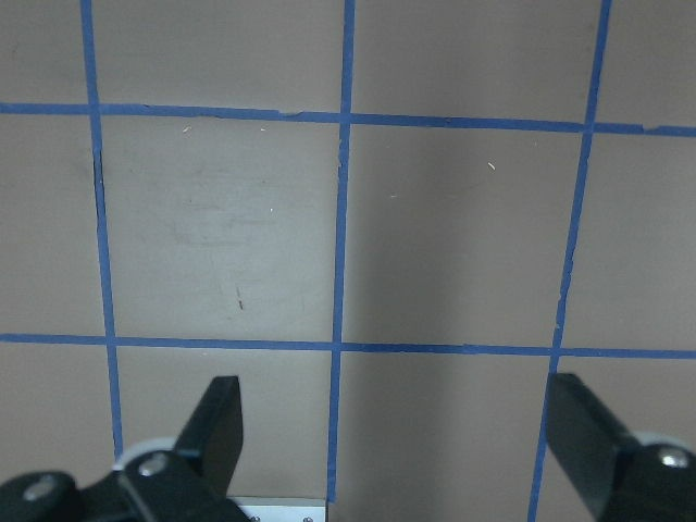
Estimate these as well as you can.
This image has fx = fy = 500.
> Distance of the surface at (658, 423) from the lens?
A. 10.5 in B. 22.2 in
B
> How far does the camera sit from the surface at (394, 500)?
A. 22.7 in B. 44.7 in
A
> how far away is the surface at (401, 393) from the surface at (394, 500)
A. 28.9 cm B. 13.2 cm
B
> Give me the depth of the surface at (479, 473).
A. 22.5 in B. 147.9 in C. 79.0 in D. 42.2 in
A
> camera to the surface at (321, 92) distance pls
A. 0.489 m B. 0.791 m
A
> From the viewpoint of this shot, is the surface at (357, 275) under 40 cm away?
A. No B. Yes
A
